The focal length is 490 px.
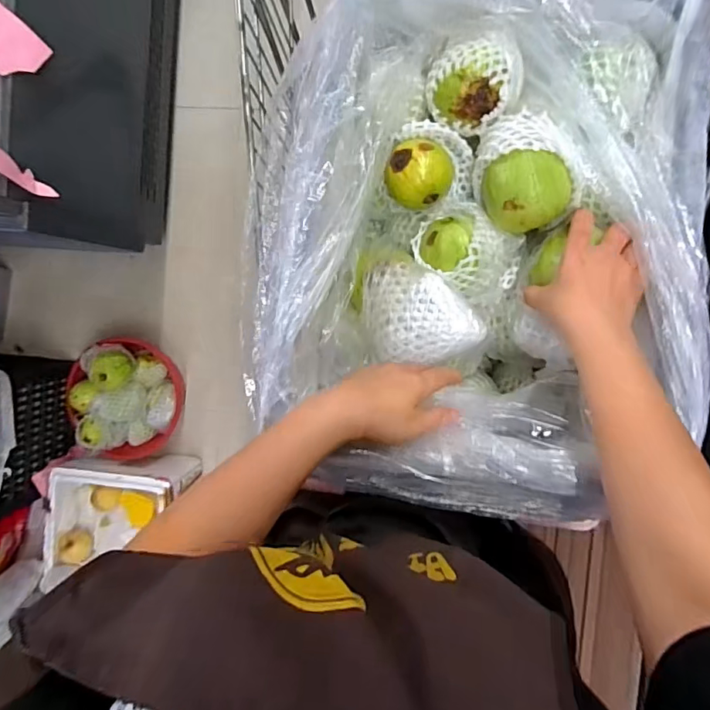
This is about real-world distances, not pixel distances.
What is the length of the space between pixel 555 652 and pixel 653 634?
105 millimetres

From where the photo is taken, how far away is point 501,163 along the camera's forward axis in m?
0.463

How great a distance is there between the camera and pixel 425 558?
1.155 feet

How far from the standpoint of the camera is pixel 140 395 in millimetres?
1235

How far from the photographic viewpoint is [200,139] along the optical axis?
4.178 feet

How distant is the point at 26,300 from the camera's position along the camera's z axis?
4.395 ft

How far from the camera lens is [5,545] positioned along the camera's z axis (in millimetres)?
1344

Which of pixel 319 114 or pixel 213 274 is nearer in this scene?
pixel 319 114

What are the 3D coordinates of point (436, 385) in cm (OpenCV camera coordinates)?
(7.1, 2.5, 43.8)

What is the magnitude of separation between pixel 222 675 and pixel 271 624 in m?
0.029

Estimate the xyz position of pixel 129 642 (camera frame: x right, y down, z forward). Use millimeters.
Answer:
(-107, 135, 243)

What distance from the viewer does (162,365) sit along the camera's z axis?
126.7cm

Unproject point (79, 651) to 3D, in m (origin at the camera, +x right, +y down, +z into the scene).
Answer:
(-0.131, 0.140, 0.244)

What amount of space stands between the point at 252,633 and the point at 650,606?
0.243m

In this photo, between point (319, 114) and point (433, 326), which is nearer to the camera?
point (319, 114)

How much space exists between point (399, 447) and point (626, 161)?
0.320 metres

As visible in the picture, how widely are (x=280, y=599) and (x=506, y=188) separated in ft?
1.285

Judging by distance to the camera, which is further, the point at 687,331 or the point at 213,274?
the point at 213,274

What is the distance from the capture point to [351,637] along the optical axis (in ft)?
0.776

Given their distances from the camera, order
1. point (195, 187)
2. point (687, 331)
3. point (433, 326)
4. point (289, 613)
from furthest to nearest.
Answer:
point (195, 187) → point (433, 326) → point (687, 331) → point (289, 613)

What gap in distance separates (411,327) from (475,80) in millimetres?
250

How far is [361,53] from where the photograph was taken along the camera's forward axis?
0.435 meters

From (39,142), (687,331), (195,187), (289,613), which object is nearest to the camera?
(289,613)
